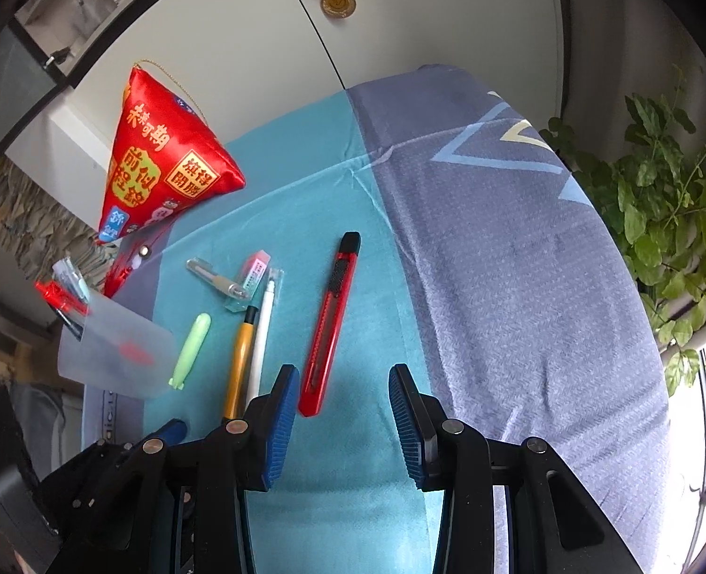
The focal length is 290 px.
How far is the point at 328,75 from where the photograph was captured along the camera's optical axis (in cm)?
45.9

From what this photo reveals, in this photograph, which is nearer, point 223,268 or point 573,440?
point 573,440

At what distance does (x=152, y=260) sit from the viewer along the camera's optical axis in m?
0.292

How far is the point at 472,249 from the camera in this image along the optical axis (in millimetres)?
169

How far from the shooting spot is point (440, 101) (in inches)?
9.72

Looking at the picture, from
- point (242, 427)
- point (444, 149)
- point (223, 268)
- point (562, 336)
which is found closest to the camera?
point (242, 427)

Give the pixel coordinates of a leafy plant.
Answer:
(666, 211)

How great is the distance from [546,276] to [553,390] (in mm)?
67

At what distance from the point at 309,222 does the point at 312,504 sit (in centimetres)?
19.9

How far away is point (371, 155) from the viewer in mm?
235

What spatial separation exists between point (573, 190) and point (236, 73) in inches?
22.69

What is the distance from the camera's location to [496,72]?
1.471 ft

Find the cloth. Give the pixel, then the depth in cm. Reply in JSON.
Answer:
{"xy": [511, 281], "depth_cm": 15.2}

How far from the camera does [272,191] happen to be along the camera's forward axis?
0.843 ft

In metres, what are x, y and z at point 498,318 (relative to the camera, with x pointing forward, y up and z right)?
(0.146, -0.017, 0.081)

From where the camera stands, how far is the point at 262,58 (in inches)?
15.82

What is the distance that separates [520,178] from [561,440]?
0.575ft

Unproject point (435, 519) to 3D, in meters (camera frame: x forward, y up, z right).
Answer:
(0.106, -0.116, 0.043)

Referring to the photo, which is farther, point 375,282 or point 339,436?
point 375,282
